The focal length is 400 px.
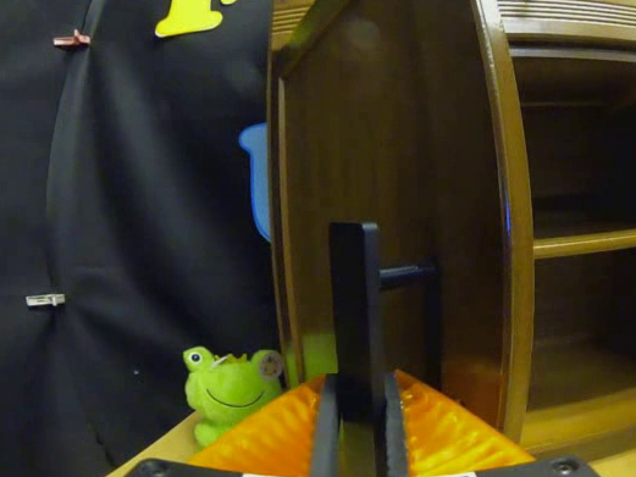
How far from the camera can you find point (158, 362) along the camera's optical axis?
89.1cm

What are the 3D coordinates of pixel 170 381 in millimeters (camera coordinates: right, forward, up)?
(-383, 899, -424)

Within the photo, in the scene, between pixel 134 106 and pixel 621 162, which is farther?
pixel 134 106

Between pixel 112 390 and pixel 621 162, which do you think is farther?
pixel 112 390

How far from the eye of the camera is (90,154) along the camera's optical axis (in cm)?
82.4

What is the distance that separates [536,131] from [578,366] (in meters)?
0.523

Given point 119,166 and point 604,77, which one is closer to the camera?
point 604,77

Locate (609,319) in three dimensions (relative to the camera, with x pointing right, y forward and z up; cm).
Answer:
(60.7, 64.6, -21.8)

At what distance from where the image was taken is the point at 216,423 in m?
0.495

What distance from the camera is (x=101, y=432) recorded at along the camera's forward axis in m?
0.831

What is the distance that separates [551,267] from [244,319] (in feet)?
2.225

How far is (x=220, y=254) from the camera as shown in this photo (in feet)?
2.839

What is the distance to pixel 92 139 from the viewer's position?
0.822 meters

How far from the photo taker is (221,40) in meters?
0.811

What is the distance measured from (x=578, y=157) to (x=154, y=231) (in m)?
0.946

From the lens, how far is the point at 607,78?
0.373 metres

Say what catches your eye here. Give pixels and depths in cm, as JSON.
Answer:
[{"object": "brown wooden shoe cabinet", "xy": [614, 12], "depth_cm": 26.6}, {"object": "green frog toy", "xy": [231, 384], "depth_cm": 49.2}, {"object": "wooden shelf", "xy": [634, 233], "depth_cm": 32.9}]

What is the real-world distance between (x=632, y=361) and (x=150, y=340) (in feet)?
3.379
